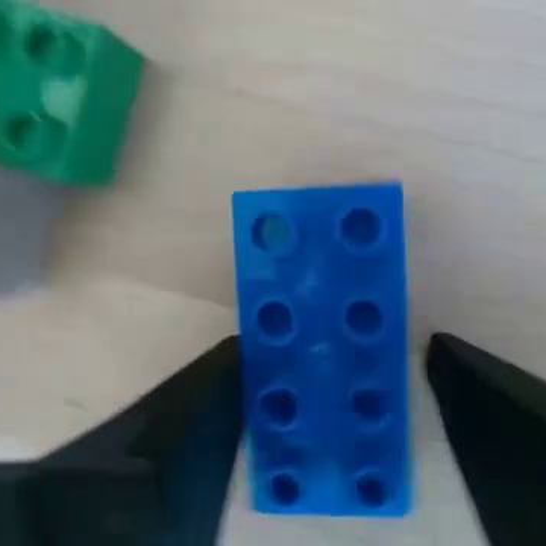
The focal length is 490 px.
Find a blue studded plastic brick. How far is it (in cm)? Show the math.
Location: (319, 343)
Edge pixels: (317, 187), (328, 514)
Apparent size = sqrt((328 - 317)**2 + (514 - 187)**2) = 327 px
Real size ~ 6.3 cm
Depth = focal length * real size / apparent size = 490 * 6.3 / 327 = 9.4 cm
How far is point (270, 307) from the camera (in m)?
0.095
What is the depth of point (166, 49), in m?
0.111
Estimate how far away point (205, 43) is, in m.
0.109
